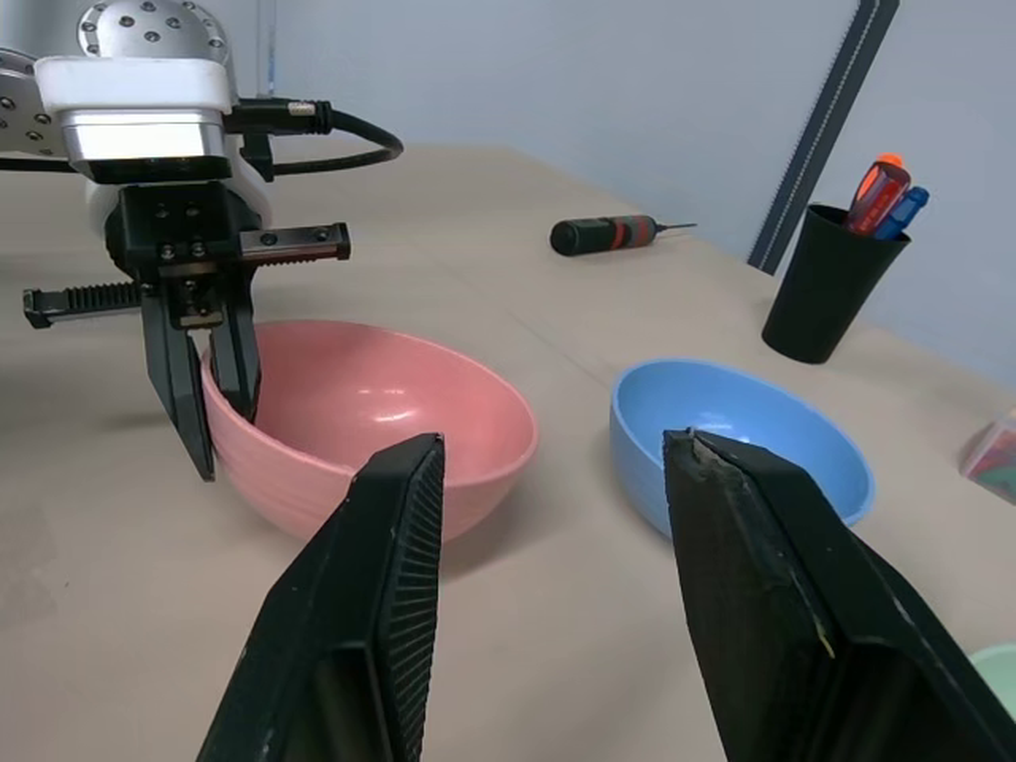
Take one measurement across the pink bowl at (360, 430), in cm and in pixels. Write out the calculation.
Real size ≈ 13.1 cm
Edges: (210, 427), (537, 434)
Size in pixels = √((537 - 210)² + (434 - 427)²) = 327 px
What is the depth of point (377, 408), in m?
0.321
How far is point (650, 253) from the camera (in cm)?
69.1
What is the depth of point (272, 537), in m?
0.254
